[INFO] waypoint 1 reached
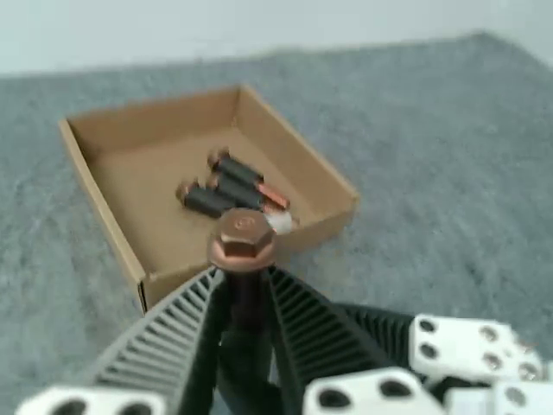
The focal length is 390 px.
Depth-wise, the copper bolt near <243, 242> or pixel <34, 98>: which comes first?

the copper bolt near <243, 242>

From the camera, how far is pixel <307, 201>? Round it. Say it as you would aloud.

twelve inches

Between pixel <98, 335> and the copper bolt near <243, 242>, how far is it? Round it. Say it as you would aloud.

five inches

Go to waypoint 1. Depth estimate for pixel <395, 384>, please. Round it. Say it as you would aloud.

three inches

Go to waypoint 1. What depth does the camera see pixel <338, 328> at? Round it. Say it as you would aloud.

four inches

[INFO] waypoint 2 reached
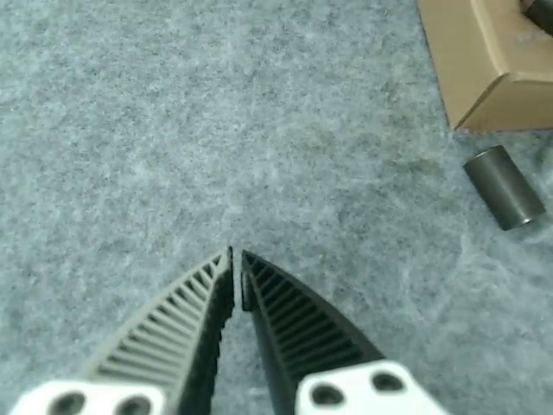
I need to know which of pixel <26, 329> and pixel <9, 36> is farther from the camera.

pixel <9, 36>

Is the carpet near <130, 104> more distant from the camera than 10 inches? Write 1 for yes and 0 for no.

0

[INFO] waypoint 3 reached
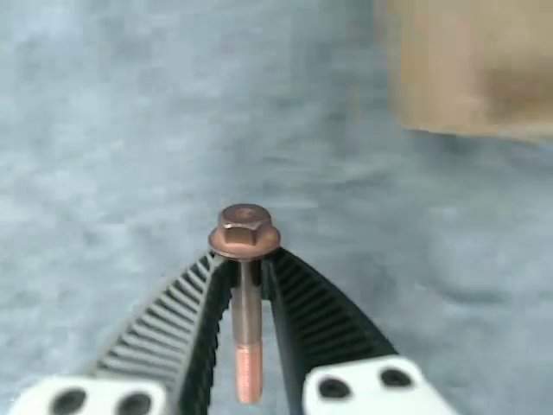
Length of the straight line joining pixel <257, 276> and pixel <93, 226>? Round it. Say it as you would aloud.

three inches

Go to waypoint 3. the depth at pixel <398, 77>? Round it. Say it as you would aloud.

five inches

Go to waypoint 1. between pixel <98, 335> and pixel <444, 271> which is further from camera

pixel <444, 271>

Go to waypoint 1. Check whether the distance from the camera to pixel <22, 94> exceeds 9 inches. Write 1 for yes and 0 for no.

1

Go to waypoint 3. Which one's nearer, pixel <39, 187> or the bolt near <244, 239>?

the bolt near <244, 239>

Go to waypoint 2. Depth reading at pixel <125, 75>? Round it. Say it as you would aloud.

seven inches

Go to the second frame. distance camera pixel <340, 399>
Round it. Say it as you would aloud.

three inches

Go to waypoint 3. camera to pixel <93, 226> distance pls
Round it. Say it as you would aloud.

six inches

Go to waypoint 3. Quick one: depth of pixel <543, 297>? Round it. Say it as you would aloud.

six inches

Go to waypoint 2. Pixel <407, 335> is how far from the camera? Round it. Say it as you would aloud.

six inches

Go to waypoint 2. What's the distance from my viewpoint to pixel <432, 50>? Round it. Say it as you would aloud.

seven inches

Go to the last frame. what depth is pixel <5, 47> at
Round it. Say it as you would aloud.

five inches

